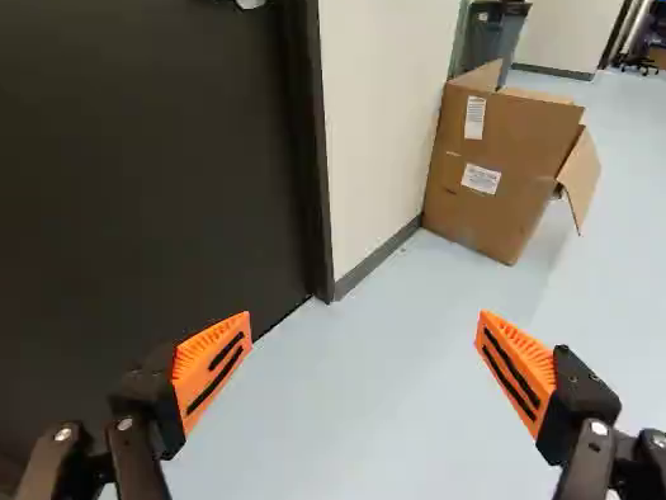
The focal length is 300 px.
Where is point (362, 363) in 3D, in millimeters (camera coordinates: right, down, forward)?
(95, 367, 962)

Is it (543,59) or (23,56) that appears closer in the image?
(23,56)

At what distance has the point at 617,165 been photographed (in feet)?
6.50

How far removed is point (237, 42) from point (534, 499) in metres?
1.23

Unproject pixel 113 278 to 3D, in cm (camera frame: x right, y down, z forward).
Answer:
(-44.4, 5.8, 64.0)

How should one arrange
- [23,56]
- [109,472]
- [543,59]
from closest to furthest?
[109,472], [23,56], [543,59]

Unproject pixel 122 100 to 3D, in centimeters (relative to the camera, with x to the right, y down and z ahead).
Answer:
(-35.9, -25.5, 53.7)

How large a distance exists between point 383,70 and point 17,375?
3.525 feet

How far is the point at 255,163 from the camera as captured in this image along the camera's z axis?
2.522 ft

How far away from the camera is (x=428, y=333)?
103.4 cm

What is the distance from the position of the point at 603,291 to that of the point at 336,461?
3.980 feet

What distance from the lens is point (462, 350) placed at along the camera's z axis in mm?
975

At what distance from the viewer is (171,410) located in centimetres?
12.0

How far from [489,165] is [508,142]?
104 mm

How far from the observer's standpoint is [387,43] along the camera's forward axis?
2.649 ft

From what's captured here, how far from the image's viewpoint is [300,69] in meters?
0.69

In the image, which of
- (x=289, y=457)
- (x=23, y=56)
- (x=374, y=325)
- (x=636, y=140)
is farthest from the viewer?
(x=636, y=140)

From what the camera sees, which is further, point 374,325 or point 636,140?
point 636,140

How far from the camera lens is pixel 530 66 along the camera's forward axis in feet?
13.56

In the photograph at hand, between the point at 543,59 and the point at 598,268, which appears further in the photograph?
the point at 543,59

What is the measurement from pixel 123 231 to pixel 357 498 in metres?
0.79

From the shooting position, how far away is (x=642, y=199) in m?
1.63

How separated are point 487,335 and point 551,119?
1.09m
